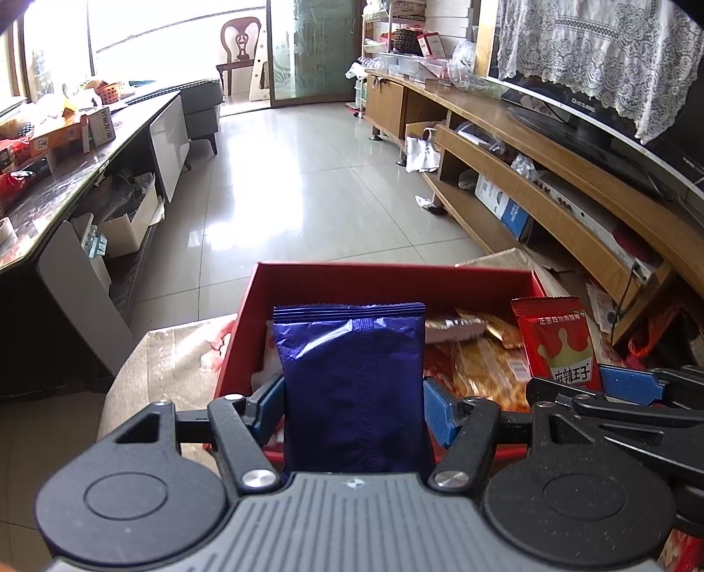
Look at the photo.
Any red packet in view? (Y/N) Y.
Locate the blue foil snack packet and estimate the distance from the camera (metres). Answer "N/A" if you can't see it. x=352, y=387, 0.142 meters
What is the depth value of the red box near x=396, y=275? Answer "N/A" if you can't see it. 0.303 meters.
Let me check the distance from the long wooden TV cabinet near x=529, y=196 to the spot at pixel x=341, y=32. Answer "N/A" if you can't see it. 2.484 meters.
